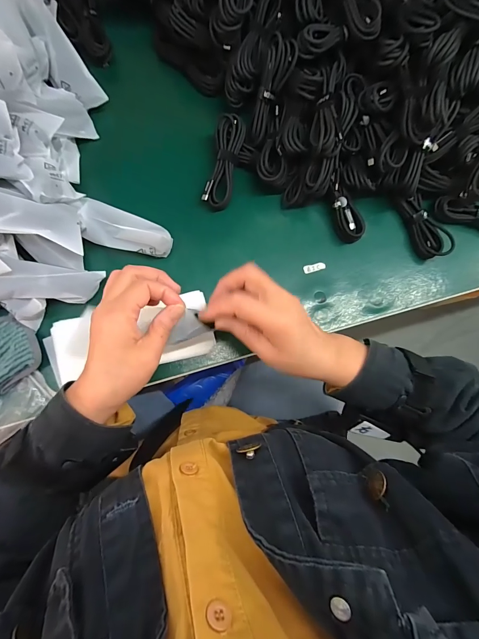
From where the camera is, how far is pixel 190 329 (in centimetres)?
31.1

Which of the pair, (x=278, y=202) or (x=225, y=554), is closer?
(x=225, y=554)

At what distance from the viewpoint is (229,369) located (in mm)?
592

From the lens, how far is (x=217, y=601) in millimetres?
157

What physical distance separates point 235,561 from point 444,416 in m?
0.231

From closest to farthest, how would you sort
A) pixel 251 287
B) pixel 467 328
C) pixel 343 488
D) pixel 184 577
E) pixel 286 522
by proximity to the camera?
pixel 184 577 < pixel 286 522 < pixel 343 488 < pixel 251 287 < pixel 467 328

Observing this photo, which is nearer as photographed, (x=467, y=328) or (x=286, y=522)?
(x=286, y=522)

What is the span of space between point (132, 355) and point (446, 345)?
4.256 ft

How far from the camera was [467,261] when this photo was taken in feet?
1.421

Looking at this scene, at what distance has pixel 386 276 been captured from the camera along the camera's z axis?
421 mm

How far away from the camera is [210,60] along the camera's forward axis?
401 mm

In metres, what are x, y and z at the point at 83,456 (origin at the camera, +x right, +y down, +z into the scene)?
(-0.134, 0.118, 0.273)

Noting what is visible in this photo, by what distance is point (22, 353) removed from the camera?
0.348 metres

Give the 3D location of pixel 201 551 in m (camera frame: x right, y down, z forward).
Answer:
(-0.021, 0.129, 0.177)

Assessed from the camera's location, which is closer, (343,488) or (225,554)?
(225,554)

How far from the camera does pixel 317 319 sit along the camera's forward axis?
39.9cm

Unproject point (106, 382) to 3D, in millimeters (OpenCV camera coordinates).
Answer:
(-107, 51, 256)

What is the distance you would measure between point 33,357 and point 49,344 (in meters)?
0.028

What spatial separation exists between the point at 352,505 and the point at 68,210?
0.382 m

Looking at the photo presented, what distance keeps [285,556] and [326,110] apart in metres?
0.413

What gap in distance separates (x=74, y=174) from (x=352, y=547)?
43.9 centimetres

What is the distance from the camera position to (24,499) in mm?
254

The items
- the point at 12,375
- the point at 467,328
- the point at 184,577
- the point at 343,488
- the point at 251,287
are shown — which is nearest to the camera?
the point at 184,577
